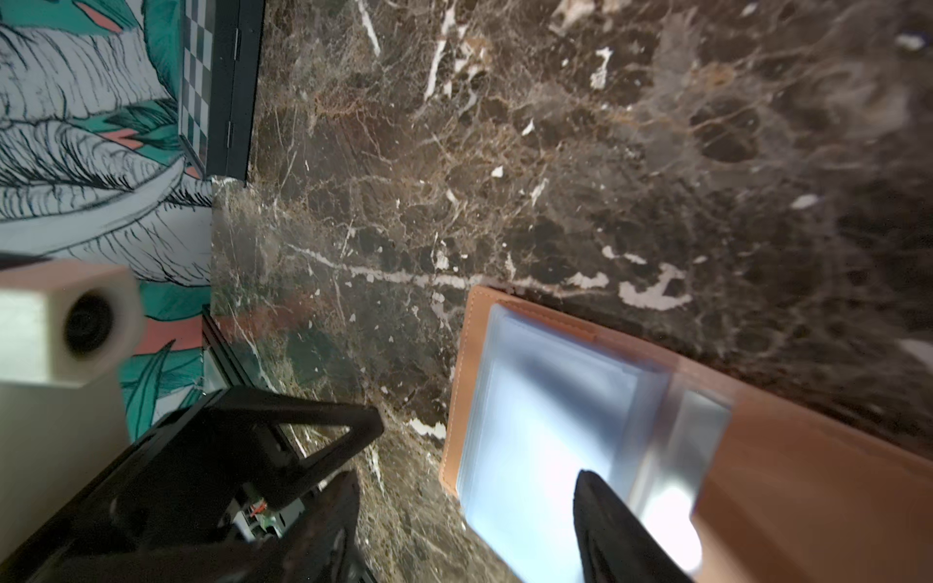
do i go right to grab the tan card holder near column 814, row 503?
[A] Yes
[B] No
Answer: A
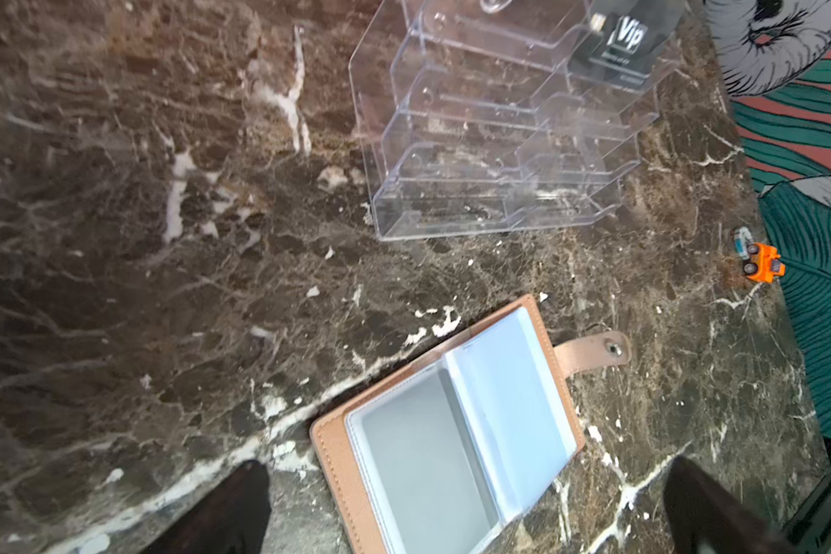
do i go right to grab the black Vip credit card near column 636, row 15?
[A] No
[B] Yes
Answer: B
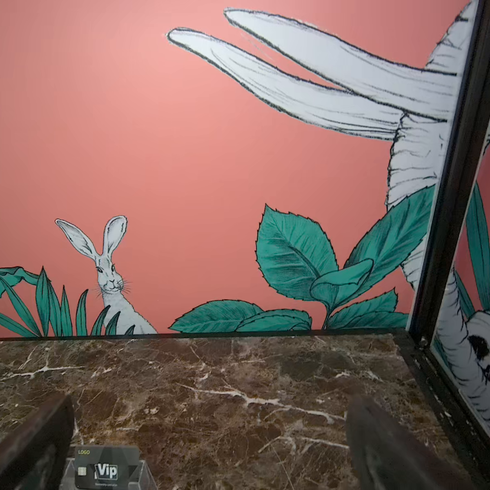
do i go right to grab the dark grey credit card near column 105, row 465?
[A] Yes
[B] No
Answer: B
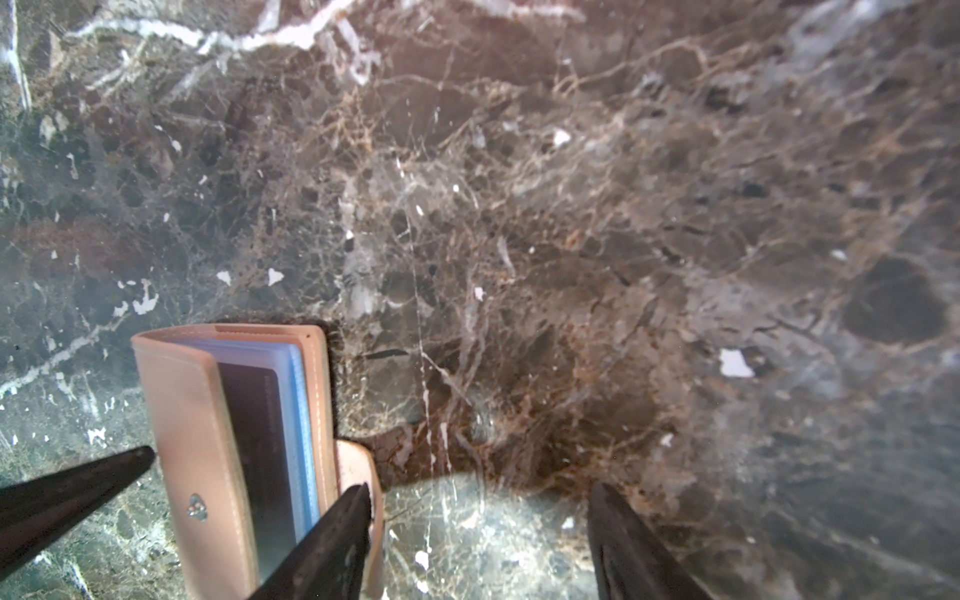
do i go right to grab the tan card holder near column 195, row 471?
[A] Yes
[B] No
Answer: B
